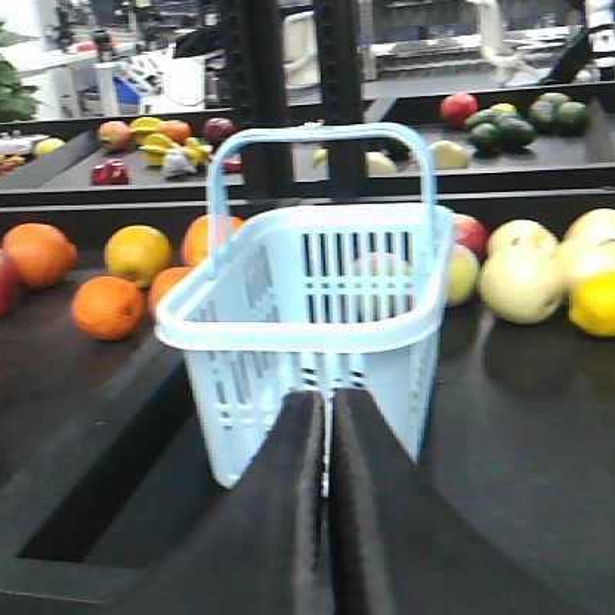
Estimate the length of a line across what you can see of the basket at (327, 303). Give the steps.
True size: about 20.2 cm
Edges: (157, 313), (445, 297)
Size in pixels = sqrt((445 - 157)^2 + (313 - 297)^2) = 288 px
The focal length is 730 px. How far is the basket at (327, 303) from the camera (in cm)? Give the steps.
Depth = focal length * true size / size in pixels = 730 * 20.2 / 288 = 51.2 cm
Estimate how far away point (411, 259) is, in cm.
71.6
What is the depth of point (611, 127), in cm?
155.1
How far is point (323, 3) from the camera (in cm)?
97.6
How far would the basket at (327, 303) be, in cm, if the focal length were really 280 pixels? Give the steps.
Depth = focal length * true size / size in pixels = 280 * 20.2 / 288 = 19.6 cm
